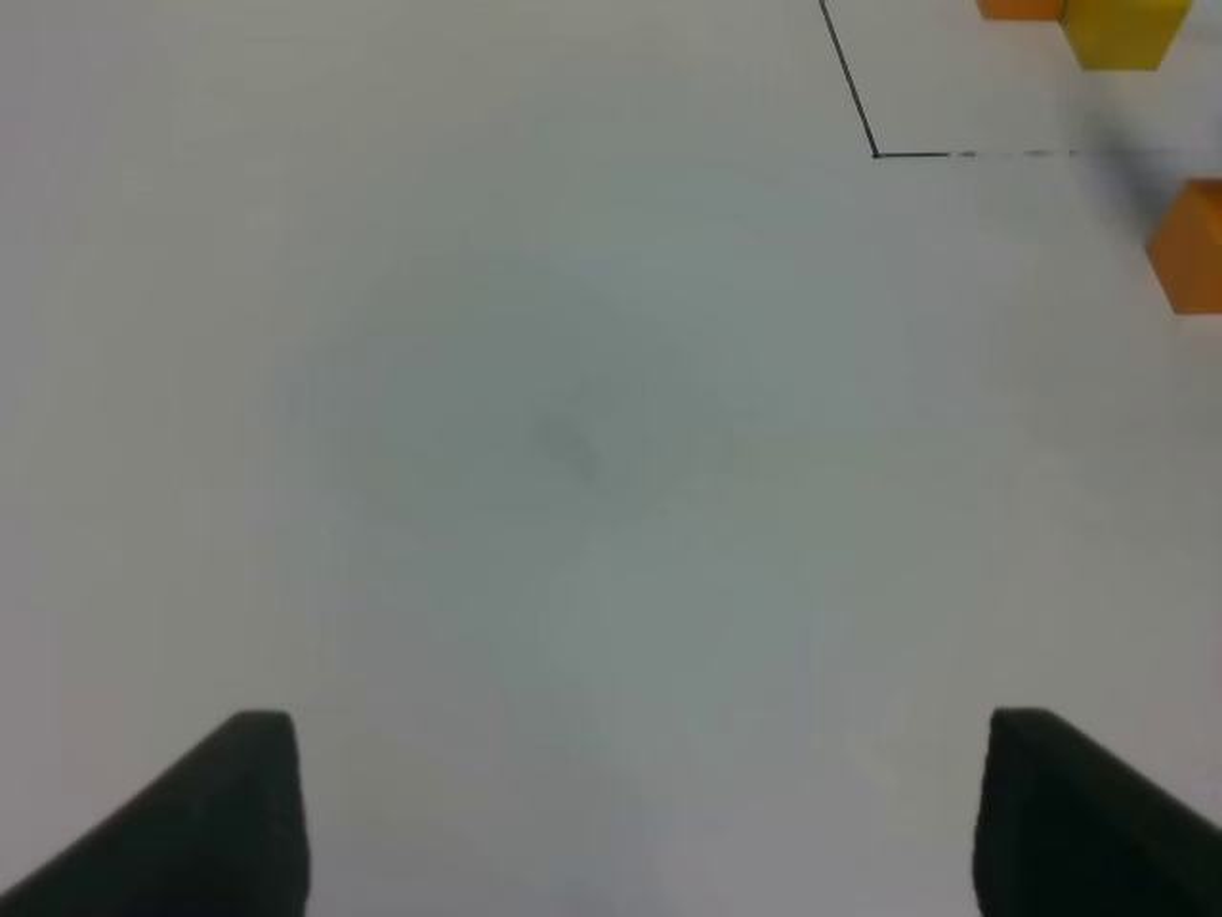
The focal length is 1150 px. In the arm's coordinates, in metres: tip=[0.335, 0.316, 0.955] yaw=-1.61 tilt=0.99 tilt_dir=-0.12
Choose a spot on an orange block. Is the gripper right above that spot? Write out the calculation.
Orange block: at (1188, 241)
Going straight down, the gripper lands: below the picture
Offset right in the picture ≈ 0.250 m
Offset up in the picture ≈ 0.286 m
Picture right, in the arm's axes = (cos(yaw), sin(yaw)) = (cos(-1.61), sin(-1.61)) = (-0.039, -0.999)
Picture up, in the arm's axes = (-sin(yaw), cos(yaw)) = (0.999, -0.039)
Move = offset right × picture right + offset up × picture up = 0.250 × (-0.039, -0.999) + 0.286 × (0.999, -0.039) = (0.276, -0.261) m
New position = tip + move = (0.335, 0.316) + (0.276, -0.261) = (0.611, 0.055) m
Distance to move = √(0.276² + (-0.261)²) = 0.380 m
Lined up (within 0.02 m)? 0.380 ≥ 0.02, so no
